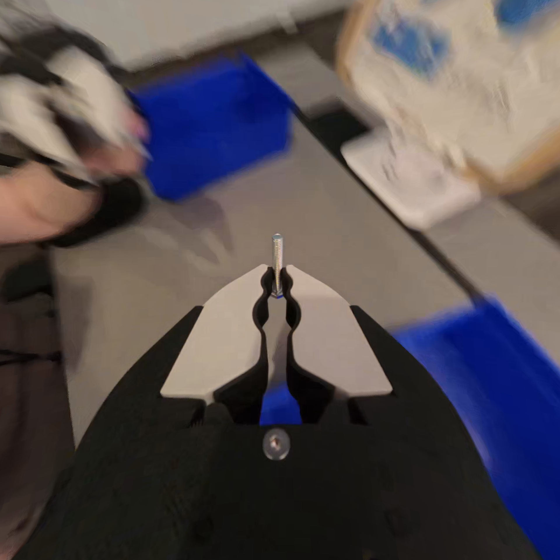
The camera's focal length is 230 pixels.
the bolt at (276, 260) z distance from camera (cm): 12.6
d(point (483, 303), the bolt at (276, 260)) (cm): 25.6
camera-to-point (49, 455) distance (cm): 36.3
depth reading for point (483, 303) (cm): 25.2
point (208, 178) camera distance (cm): 45.9
measured depth of point (540, 545) (cm): 20.5
lens-to-point (170, 244) distance (cm): 42.9
depth to point (25, 4) (cm): 151.9
